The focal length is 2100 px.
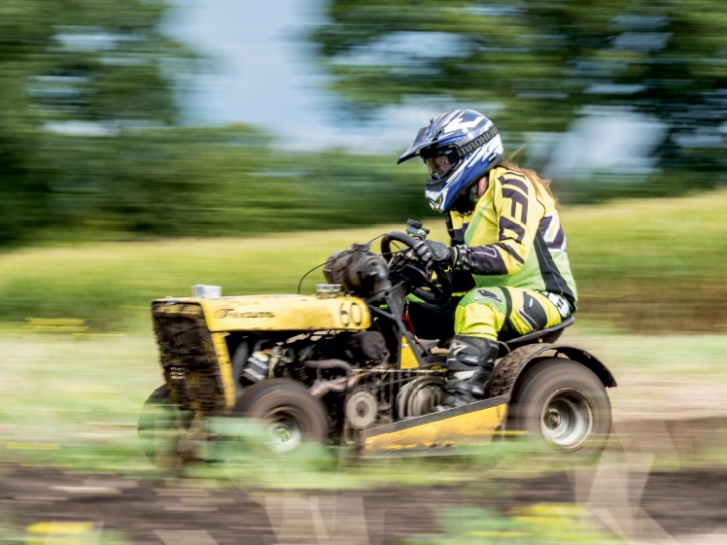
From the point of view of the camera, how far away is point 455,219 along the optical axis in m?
12.9

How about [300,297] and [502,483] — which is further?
[300,297]

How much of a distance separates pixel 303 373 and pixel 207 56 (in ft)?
72.5

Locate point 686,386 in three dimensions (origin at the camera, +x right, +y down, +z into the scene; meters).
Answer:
(2.63, 0.93, 17.11)

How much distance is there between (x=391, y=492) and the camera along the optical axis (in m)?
9.22

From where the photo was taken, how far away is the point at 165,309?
11188mm

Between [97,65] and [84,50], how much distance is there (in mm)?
320

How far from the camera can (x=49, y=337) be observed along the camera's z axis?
2239cm

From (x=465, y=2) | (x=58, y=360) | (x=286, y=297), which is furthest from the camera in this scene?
(x=465, y=2)

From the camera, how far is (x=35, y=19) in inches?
1252

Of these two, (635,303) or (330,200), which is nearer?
(635,303)

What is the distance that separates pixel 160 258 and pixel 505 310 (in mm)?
16722

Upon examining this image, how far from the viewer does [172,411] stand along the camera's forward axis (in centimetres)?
1143

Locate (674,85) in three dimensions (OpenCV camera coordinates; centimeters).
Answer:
(487, -293, 3296)

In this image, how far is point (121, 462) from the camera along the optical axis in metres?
10.0

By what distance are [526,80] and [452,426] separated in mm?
20833

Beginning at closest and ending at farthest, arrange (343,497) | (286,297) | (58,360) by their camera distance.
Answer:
(343,497), (286,297), (58,360)

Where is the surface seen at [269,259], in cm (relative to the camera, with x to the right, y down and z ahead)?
(-122, -16, 2733)

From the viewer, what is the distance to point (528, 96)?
104ft

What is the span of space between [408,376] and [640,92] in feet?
72.1

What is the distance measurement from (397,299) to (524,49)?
1973 centimetres

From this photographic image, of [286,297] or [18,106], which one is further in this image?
[18,106]

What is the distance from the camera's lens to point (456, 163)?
481 inches
